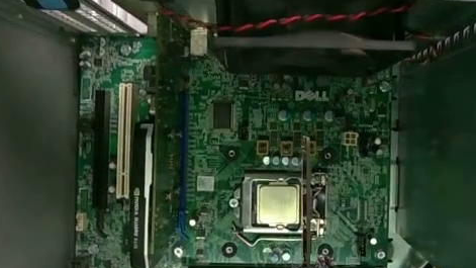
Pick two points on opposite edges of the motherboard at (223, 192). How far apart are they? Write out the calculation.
Actual size ≈ 24.3 cm
Edge pixels: (78, 188), (388, 197)
Size in pixels = √((388 - 78)² + (197 - 188)²) = 310 px
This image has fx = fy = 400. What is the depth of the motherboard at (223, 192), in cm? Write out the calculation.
Distance from the camera = focal length · actual size / size in pixels = 400 · 24.3 / 310 = 31.4 cm
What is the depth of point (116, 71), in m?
0.313
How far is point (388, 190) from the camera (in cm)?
31.8
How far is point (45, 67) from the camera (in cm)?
27.4
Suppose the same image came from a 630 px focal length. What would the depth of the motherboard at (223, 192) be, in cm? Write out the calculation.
Distance from the camera = focal length · actual size / size in pixels = 630 · 24.3 / 310 = 49.4 cm
